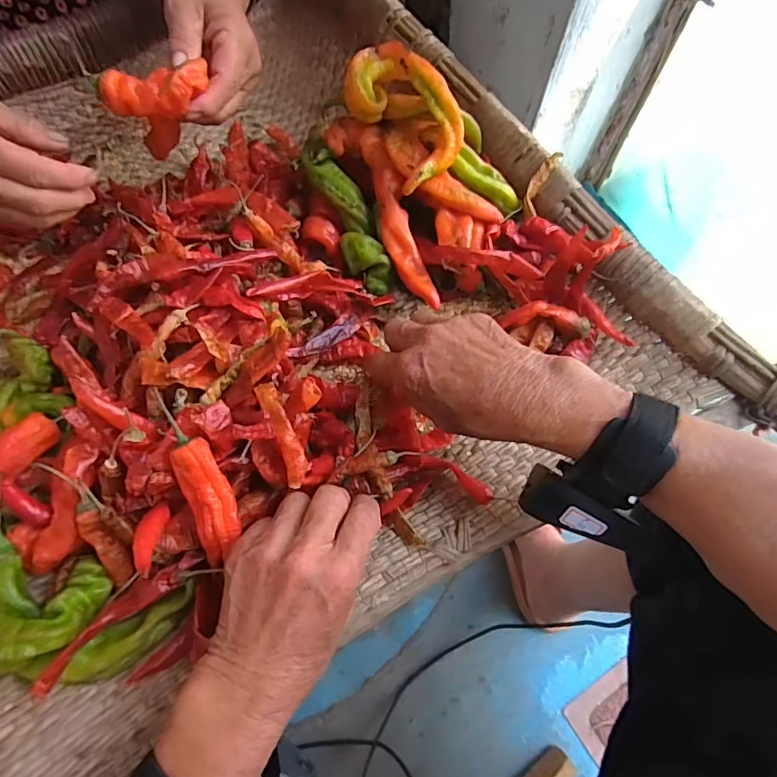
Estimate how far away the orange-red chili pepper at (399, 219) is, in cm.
42.0
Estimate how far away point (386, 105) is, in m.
0.38
